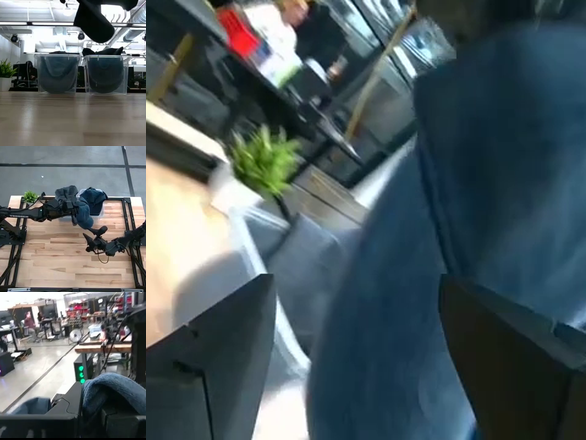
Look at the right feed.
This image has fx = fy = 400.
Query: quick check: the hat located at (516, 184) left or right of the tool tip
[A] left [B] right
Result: B
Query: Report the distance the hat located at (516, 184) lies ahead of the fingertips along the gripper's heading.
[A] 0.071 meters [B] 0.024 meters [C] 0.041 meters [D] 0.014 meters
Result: C
